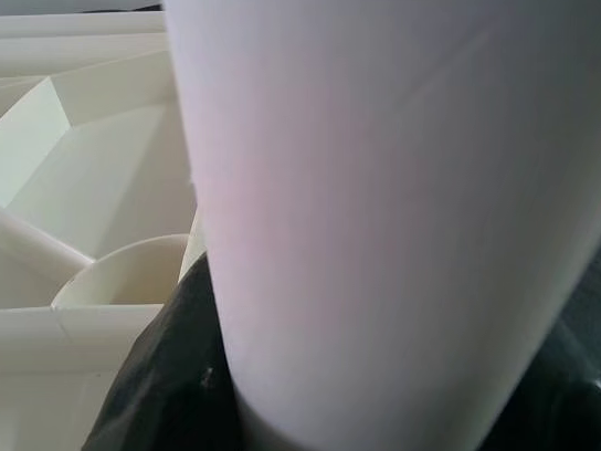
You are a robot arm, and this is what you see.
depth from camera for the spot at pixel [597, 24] 3.5 cm
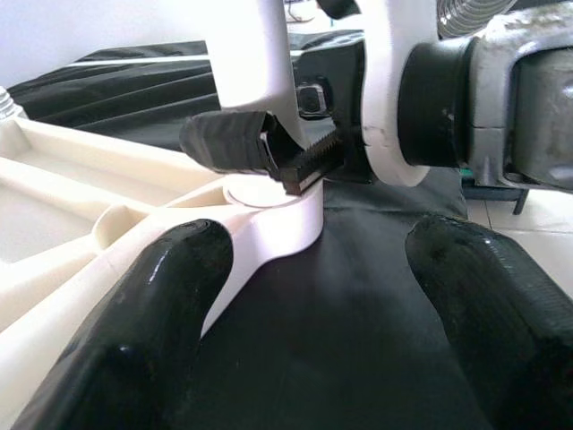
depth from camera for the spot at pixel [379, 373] 15.3 cm
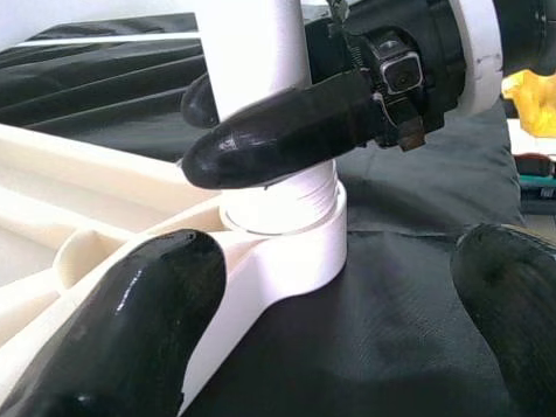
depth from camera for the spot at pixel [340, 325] 20.0 cm
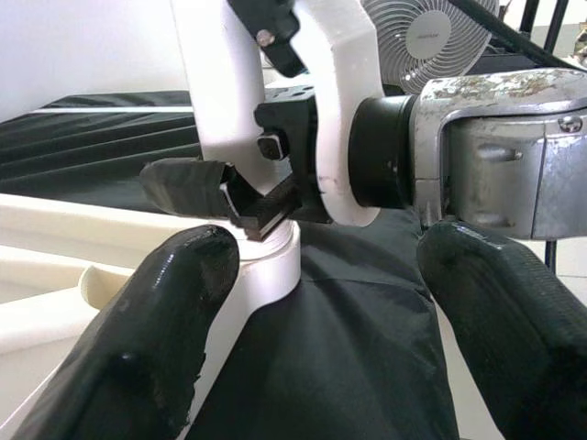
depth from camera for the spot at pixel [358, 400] 18.1 cm
